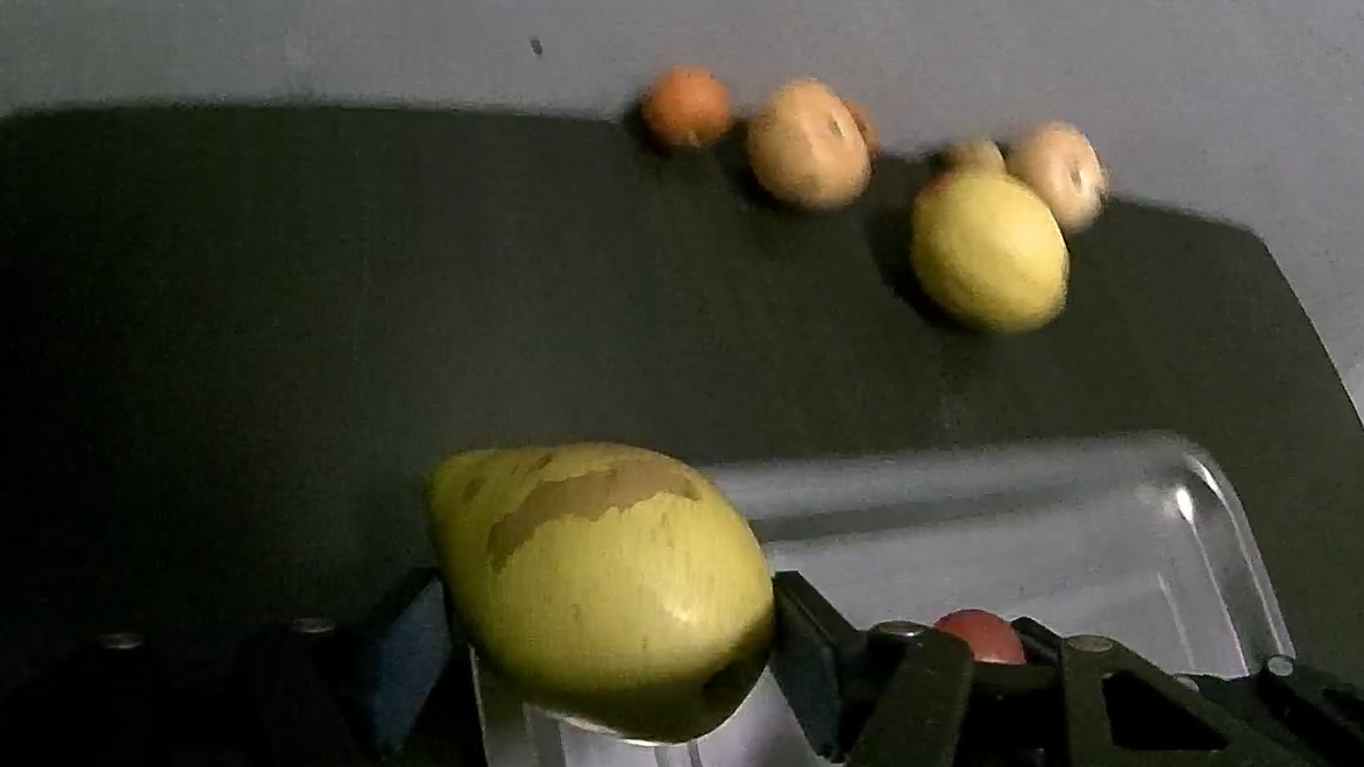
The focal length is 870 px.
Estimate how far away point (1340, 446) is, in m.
0.366
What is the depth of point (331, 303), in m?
0.240
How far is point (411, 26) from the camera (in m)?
0.272
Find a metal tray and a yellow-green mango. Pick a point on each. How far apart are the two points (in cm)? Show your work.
Metal tray: at (1215, 511), depth ≈ 29.2 cm
Yellow-green mango: at (598, 587), depth ≈ 12.8 cm
Gap in the image plane ≈ 23.5 cm
Depth gap = 29.2 - 12.8 = 16.4 cm
Distance = √(gap in the image plane² + depth gap²) = √(23.5² + 16.4²) = 28.7 cm
